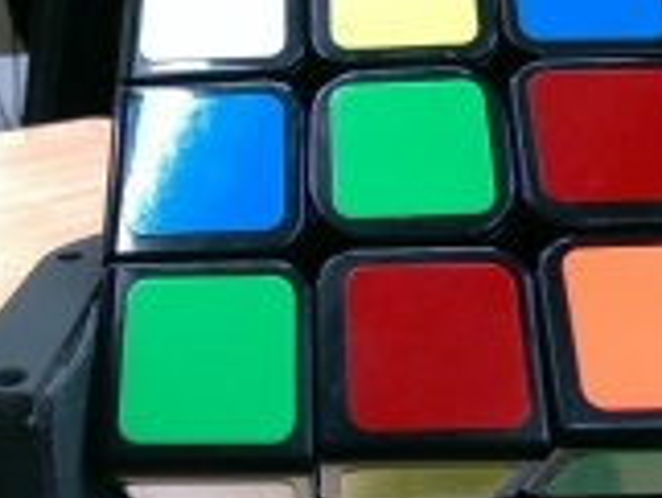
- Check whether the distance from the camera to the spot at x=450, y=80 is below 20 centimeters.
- Yes.
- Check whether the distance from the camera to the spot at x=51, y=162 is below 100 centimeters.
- Yes.
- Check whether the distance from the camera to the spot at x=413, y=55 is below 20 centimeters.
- Yes.
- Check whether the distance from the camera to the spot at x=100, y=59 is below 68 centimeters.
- No.
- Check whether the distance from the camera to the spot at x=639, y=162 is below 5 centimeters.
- No.
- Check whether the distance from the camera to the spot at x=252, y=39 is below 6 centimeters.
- No.
